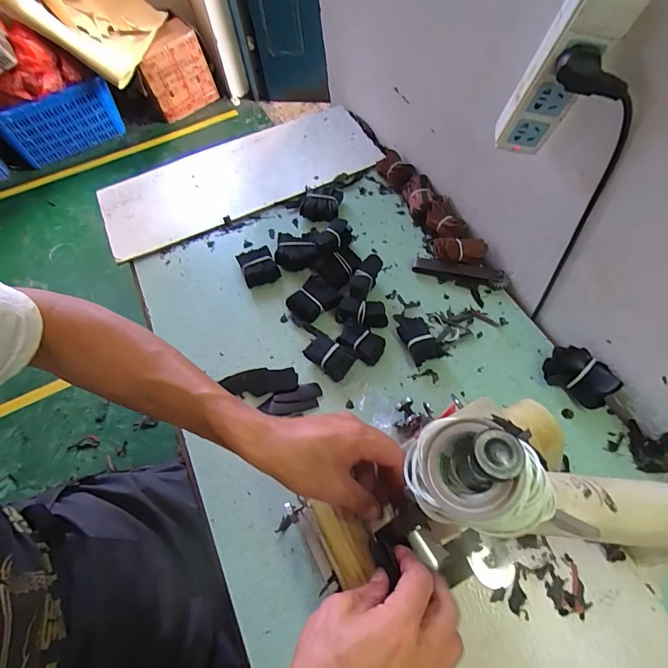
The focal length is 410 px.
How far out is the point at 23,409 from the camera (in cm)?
144.6

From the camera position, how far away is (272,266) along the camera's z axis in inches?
26.63

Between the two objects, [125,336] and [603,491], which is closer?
[603,491]

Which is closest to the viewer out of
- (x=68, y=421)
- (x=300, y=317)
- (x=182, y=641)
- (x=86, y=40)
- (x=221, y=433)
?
(x=221, y=433)

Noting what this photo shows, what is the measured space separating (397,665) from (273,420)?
0.597ft

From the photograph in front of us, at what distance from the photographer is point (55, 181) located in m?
2.048

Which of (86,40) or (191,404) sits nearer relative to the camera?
(191,404)

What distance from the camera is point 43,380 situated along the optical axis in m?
1.489

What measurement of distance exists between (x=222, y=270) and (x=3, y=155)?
6.717ft

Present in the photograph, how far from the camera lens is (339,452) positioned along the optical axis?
1.064ft

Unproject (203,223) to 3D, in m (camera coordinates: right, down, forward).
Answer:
(-0.239, -0.204, 0.755)

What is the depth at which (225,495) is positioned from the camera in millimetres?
517

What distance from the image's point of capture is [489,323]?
62.7 centimetres

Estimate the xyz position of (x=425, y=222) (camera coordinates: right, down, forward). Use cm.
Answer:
(15.7, -19.1, 70.7)

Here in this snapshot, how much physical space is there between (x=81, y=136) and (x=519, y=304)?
90.93 inches

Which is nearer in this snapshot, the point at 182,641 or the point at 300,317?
the point at 182,641

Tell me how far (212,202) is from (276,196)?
12.3 centimetres

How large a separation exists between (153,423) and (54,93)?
162.1 cm

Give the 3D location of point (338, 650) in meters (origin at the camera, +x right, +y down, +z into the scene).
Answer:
(0.003, 0.192, 0.249)

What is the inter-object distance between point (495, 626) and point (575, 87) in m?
0.458

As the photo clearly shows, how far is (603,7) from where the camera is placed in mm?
324

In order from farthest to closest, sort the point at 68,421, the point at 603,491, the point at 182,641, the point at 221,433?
1. the point at 68,421
2. the point at 182,641
3. the point at 221,433
4. the point at 603,491

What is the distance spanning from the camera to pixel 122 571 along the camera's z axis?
41.4 cm
